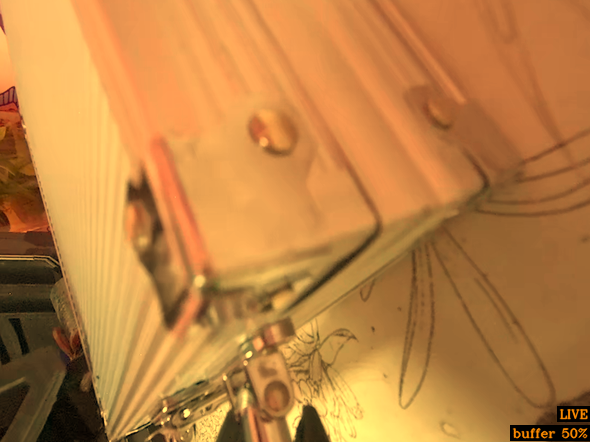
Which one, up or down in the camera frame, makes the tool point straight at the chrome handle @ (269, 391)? up
